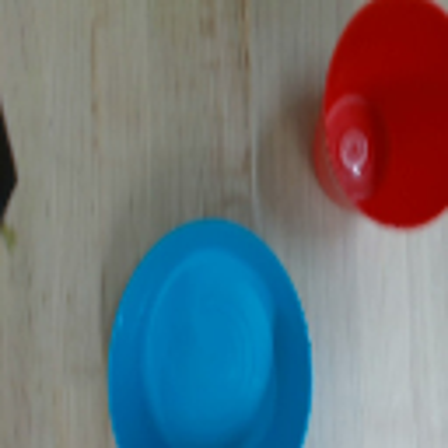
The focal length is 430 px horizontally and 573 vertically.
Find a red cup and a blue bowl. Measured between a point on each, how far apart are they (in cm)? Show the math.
Red cup: at (383, 148), depth ≈ 32.2 cm
Blue bowl: at (211, 344), depth ≈ 32.3 cm
Offset across the image ≈ 16.7 cm
Depth offset = 32.3 - 32.2 = 0.1 cm
Total distance = √(offset across the image² + depth offset²) = √(16.7² + 0.1²) = 16.7 cm
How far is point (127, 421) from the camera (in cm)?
31.4
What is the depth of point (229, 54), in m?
0.34
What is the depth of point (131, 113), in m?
0.34
